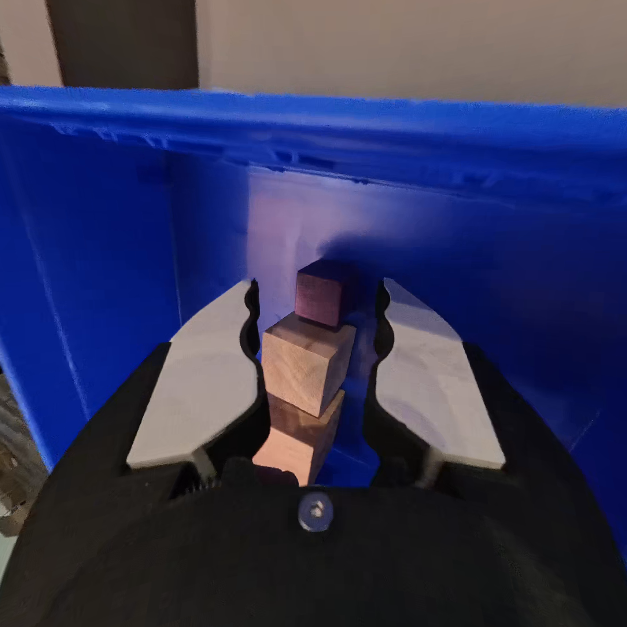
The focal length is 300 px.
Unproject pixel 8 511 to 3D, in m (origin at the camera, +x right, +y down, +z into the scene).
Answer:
(-3.524, 2.271, 3.531)

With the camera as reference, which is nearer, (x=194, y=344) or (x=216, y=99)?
(x=216, y=99)

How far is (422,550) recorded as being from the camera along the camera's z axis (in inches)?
1.79

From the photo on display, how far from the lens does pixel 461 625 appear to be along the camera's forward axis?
3.9cm

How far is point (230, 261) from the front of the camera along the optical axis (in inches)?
7.64

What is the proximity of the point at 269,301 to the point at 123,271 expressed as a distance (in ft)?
0.304

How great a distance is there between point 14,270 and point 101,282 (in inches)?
1.51

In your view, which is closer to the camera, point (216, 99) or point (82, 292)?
point (216, 99)

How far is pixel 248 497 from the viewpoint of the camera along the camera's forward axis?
0.052 m

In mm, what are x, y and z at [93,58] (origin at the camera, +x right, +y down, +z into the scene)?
(-138, -161, 183)

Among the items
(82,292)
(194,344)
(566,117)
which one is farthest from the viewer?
(82,292)

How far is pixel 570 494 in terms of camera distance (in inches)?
2.17

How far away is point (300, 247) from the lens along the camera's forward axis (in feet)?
0.552

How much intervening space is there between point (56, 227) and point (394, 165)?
0.170 m

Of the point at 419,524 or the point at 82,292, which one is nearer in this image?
the point at 419,524

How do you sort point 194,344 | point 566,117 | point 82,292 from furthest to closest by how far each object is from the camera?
point 82,292
point 194,344
point 566,117

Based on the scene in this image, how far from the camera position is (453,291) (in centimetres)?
14.2

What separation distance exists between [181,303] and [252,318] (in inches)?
6.11

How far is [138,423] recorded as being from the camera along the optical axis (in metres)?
0.068

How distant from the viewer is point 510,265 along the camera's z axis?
12.8 centimetres

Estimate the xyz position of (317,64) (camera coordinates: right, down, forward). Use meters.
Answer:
(0.002, -0.115, 0.133)

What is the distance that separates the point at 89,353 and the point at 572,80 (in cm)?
26.8

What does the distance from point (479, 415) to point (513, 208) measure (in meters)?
0.094
